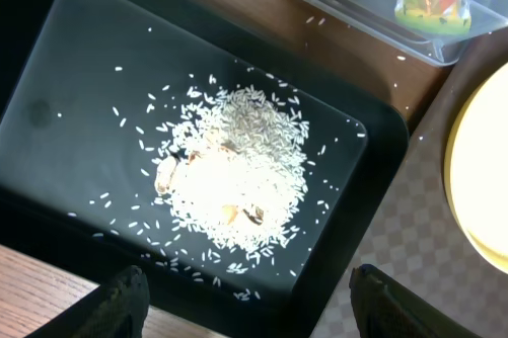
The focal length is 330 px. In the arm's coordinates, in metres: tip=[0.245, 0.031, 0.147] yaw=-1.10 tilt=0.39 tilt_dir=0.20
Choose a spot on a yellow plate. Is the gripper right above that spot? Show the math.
Yellow plate: pixel (506, 152)
Going straight down, the gripper lands at: (223, 195)
Offset right in the picture ≈ 0.229 m
Offset up in the picture ≈ 0.034 m
Picture right, in the arm's axes = (cos(yaw), sin(yaw)) = (cos(-1.10), sin(-1.10)) = (0.454, -0.891)
Picture up, in the arm's axes = (-sin(yaw), cos(yaw)) = (0.891, 0.454)
Move = offset right · picture right + offset up · picture up = 0.229 · (0.454, -0.891) + 0.034 · (0.891, 0.454) = (0.134, -0.189) m
New position = tip + move = (0.245, 0.031) + (0.134, -0.189) = (0.379, -0.158) m
Distance to move = √(0.134² + (-0.189)²) = 0.232 m
Lined up (within 0.02 m)? 0.232 ≥ 0.02, so no
